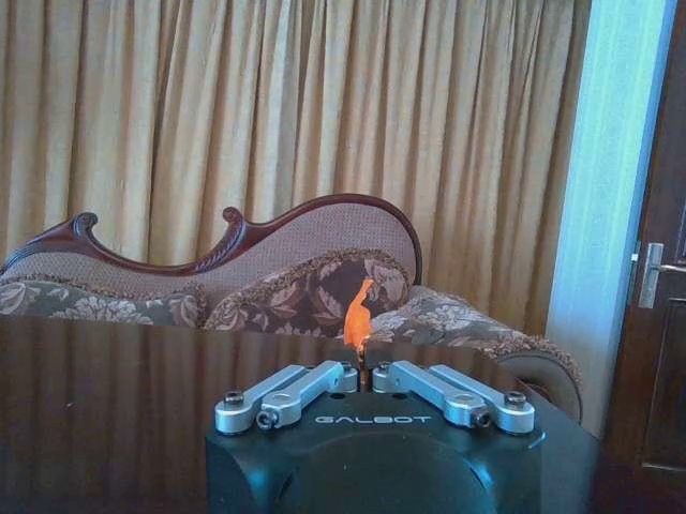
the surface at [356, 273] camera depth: 1.5 m.
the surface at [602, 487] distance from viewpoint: 0.3 m.
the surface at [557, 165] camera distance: 2.4 m.
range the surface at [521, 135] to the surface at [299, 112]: 1.3 m.
